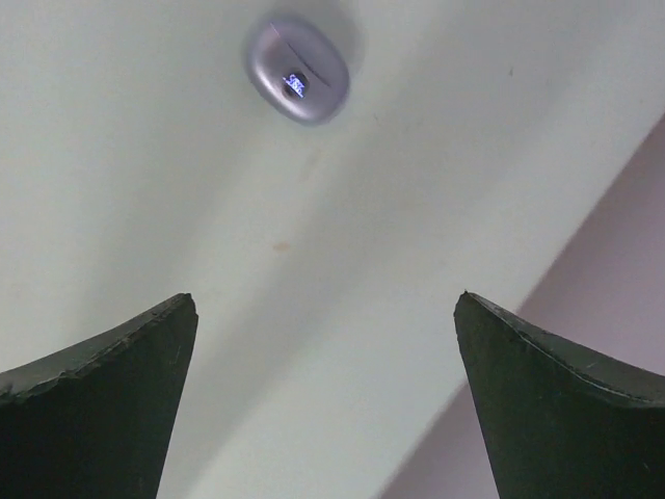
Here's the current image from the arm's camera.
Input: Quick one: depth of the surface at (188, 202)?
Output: Roughly 28.2 cm
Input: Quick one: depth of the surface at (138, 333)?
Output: Roughly 10.4 cm
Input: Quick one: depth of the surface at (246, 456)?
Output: Roughly 37.0 cm
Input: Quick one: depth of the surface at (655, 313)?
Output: Roughly 38.1 cm
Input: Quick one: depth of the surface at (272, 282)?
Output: Roughly 32.0 cm
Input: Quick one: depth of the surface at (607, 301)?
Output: Roughly 41.9 cm
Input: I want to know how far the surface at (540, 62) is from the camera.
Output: Roughly 32.6 cm
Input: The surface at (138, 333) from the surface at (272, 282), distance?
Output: Roughly 21.7 cm
